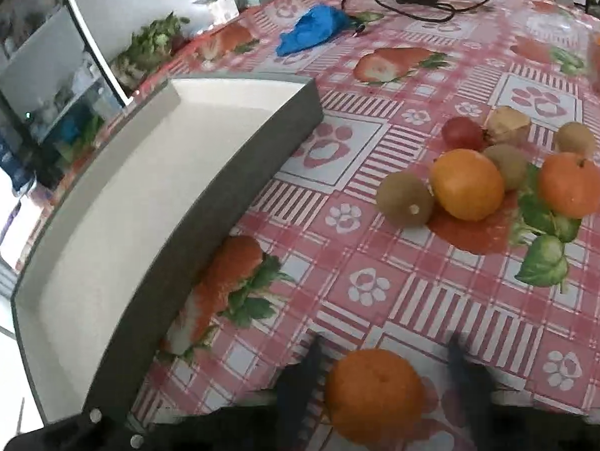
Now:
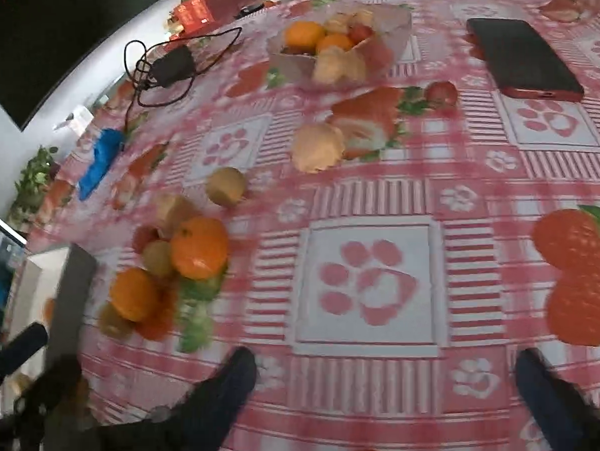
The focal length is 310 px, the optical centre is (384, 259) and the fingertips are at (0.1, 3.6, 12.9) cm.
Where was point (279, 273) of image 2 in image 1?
out of view
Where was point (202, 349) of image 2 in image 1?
[557, 288]
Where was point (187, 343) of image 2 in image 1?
[536, 275]
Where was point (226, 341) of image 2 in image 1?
[586, 289]
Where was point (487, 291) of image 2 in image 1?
out of view
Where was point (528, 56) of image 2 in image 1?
out of view
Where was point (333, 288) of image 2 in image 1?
out of view
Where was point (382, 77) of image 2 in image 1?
out of view
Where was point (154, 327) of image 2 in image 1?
[472, 237]
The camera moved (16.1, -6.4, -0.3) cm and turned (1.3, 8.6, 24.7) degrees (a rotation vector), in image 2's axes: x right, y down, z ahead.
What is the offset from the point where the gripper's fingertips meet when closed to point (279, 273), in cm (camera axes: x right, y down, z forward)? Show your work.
Match in image 1: out of view, so can't triangulate
Depth ≈ 15.7 cm
Right of the camera ≈ -5.5 cm
Down from the camera ≈ 0.7 cm
From the fingertips = (right, down, depth) - fingertips = (-5.5, 0.7, 15.7) - (0.1, 3.6, 12.9) = (-5.6, -2.9, 2.8) cm
Is that point where the fingertips would close? no
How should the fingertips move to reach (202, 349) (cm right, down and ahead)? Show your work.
Match in image 1: (557, 288)
Lens distortion: too large to triangulate
Depth ≈ 14.4 cm
Right of the camera ≈ -10.0 cm
Down from the camera ≈ 4.9 cm
From the fingertips = (right, down, depth) - fingertips = (-10.0, 4.9, 14.4) - (0.1, 3.6, 12.9) = (-10.1, 1.3, 1.5) cm
Is that point where the fingertips would close? no
